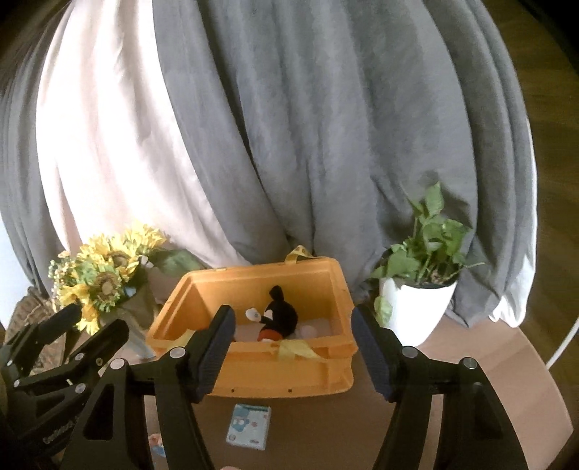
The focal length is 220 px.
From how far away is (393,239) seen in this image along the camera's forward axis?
45.5 cm

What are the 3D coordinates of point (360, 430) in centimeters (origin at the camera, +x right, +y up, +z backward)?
(9.6, -25.5, -22.5)

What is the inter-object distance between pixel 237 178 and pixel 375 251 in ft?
1.00

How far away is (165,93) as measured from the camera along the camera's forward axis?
1.048 feet

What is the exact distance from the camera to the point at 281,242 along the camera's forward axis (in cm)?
42.7

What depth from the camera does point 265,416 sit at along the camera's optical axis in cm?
24.5

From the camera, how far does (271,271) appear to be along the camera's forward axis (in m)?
0.39

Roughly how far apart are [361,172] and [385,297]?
0.19 metres

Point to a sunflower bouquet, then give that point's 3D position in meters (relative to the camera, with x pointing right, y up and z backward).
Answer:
[101,282], at (-0.289, -0.051, -0.243)

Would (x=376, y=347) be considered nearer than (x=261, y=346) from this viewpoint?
Yes

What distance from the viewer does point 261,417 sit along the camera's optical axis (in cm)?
24.3

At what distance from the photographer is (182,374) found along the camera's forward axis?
0.208ft

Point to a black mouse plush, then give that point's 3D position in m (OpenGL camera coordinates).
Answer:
(280,316), at (-0.019, -0.109, -0.347)

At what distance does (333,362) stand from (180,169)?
0.44m

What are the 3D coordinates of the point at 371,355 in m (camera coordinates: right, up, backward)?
(0.032, -0.044, -0.080)

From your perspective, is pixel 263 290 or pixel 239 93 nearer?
pixel 239 93

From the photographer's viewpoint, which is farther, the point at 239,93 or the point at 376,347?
the point at 239,93

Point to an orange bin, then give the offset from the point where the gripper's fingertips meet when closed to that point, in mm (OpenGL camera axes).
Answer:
(282, 379), offset (-15, -152, -153)

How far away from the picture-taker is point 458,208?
1.004ft

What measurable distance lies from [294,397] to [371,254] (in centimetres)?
30.3

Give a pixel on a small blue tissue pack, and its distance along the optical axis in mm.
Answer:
(249, 426), 229 mm

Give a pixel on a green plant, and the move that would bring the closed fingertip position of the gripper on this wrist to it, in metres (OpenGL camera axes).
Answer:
(443, 238), offset (0.194, 0.049, -0.111)
